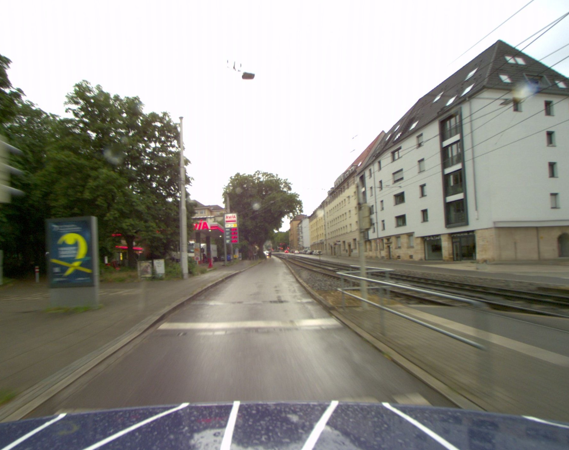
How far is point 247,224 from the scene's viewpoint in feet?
205

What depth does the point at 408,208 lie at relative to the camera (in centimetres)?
4183

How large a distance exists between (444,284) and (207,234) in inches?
1373

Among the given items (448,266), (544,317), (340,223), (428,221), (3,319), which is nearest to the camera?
(3,319)

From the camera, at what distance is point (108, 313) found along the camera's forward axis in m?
7.10

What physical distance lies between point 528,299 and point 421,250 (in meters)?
29.5

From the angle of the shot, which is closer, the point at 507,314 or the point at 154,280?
the point at 507,314

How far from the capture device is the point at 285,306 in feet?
30.0

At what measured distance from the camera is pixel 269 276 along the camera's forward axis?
21236mm

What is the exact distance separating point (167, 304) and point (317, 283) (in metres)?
8.21

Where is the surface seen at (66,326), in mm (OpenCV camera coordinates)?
(-5015, 2290, 5702)

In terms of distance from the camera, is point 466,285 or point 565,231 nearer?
point 466,285

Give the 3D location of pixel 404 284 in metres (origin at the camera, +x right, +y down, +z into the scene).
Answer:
(6.04, 3.18, 16.20)

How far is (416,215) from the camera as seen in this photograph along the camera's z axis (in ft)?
133

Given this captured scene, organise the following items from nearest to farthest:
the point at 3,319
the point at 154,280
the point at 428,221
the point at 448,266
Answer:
the point at 3,319, the point at 154,280, the point at 448,266, the point at 428,221

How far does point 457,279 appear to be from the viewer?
1815 centimetres

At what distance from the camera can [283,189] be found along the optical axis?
70213 millimetres

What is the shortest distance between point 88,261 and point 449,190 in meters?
36.8

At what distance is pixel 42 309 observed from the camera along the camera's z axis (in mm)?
7560

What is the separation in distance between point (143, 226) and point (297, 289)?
9.85m

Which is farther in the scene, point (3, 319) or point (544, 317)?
point (544, 317)

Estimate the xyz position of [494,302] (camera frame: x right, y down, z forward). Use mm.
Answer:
(6650, 2607, 10526)

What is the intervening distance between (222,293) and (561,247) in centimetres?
3781
